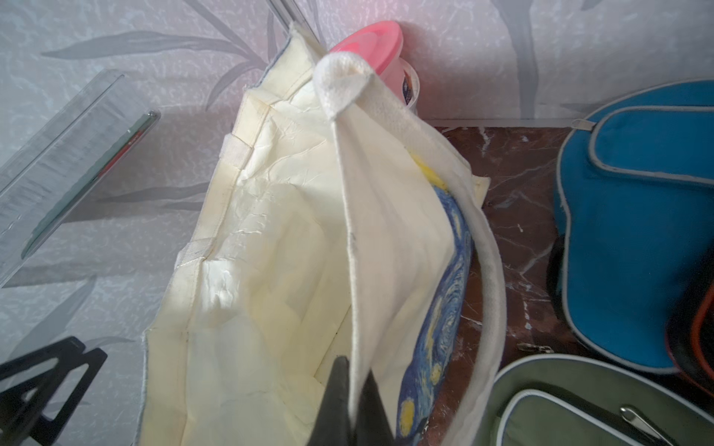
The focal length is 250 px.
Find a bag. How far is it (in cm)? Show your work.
Pixel: (636, 158)
Endpoints: (622, 364), (643, 91)
Size in the image = √((643 - 622)² + (364 - 91)²) = 274 px
Actual size ≈ 27.7 cm
Distance from the camera = focal length × actual size / size in the image = 250 × 27.7 / 274 = 25.3 cm
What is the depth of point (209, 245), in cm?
28.2
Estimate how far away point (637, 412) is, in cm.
19.3
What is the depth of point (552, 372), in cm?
22.7
